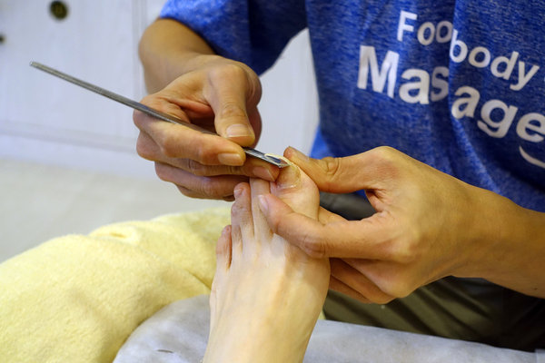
Estimate the distance between the camera and the metal nail file. I need it in inches. A rough figure will do.

19 inches

What is the true length of the metal nail file, not its size in pixels? I need it in inches. A rough figure will do.

6 inches

